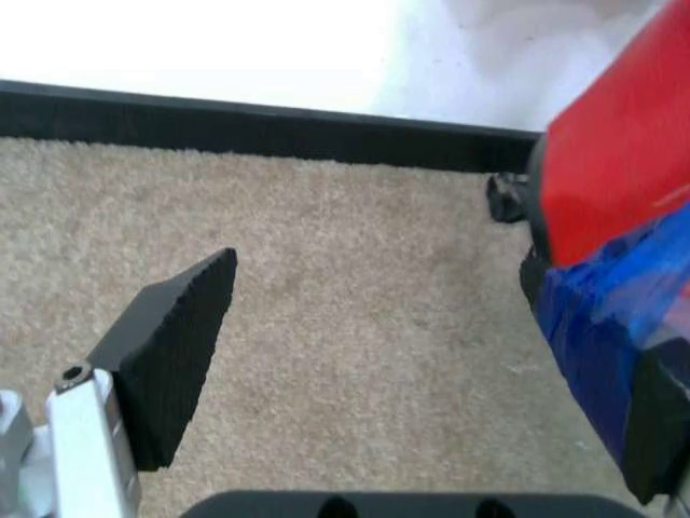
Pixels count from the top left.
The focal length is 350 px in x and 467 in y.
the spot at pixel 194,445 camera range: 26.6 cm
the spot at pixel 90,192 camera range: 34.9 cm
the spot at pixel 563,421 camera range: 32.6 cm
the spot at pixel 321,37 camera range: 33.6 cm
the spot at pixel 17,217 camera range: 32.3 cm
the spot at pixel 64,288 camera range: 30.1 cm
